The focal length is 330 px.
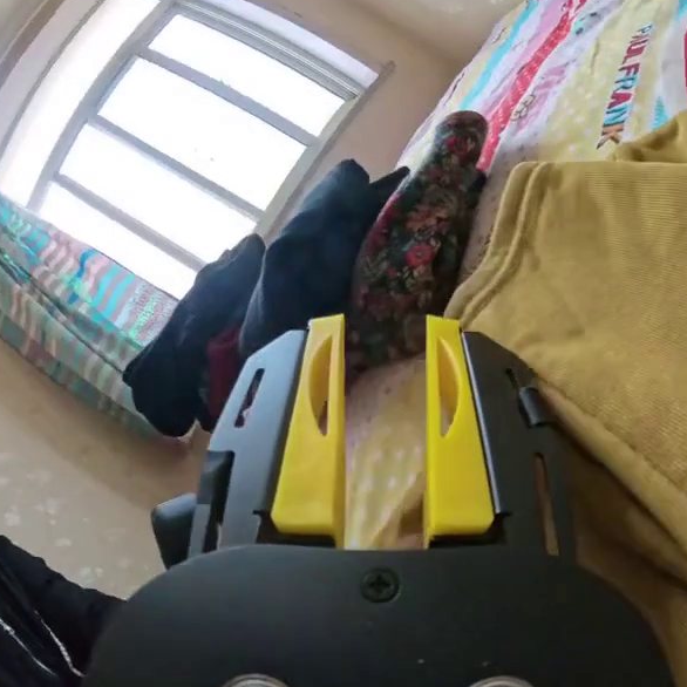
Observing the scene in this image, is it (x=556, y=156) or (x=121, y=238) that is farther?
(x=121, y=238)

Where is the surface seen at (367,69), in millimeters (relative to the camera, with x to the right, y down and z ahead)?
(86, -1302, 1248)

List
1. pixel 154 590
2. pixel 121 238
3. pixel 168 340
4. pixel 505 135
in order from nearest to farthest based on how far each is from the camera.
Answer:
pixel 154 590 → pixel 505 135 → pixel 168 340 → pixel 121 238

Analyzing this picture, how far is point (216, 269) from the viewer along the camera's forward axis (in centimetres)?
54.4

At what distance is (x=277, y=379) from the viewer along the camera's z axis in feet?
0.305

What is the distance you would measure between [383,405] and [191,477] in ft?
4.752

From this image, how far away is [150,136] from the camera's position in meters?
1.348

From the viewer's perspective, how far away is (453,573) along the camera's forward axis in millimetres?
45

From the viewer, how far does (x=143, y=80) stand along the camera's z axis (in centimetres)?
125.3

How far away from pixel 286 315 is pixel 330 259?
0.065m

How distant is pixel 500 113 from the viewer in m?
0.365

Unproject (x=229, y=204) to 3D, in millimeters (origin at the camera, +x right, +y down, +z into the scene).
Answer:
(-569, -669, 1484)

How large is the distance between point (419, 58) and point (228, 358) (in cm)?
166.5

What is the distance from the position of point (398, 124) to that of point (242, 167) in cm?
78.7

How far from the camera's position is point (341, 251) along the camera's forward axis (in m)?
0.302

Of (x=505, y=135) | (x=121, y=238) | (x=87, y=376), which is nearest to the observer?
(x=505, y=135)

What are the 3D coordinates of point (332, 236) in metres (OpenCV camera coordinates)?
(-0.011, -0.100, 0.300)

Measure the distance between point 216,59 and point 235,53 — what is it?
0.348ft

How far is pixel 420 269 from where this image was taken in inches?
9.98

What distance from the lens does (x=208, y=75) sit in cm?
130.6

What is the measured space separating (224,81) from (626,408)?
2.017m

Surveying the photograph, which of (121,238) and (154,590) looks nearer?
(154,590)

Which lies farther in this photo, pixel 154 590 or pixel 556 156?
pixel 556 156
